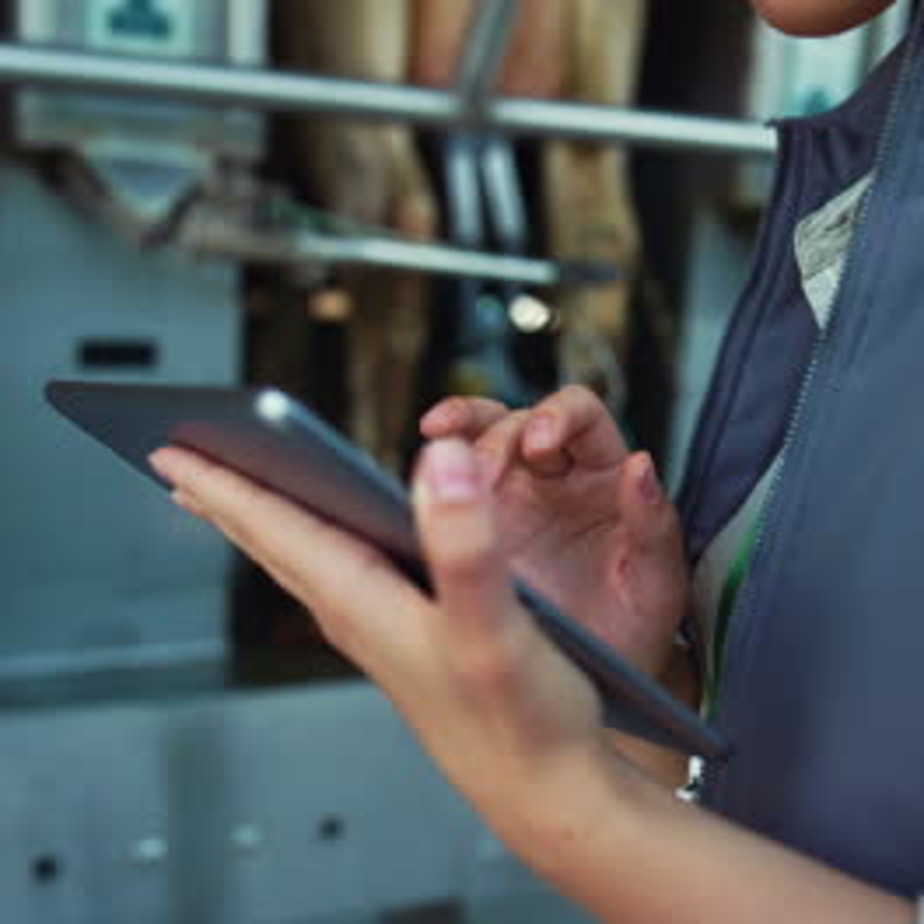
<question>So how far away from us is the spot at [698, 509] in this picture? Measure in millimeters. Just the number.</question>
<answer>956</answer>
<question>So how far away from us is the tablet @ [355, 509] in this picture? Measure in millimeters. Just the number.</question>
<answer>678</answer>
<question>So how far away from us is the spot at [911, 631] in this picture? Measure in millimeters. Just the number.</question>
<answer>734</answer>
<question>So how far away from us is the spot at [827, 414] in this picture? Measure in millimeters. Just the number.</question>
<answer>779</answer>
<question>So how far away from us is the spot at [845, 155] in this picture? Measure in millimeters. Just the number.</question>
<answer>935</answer>
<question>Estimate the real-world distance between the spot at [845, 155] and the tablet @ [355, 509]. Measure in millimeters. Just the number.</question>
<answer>341</answer>
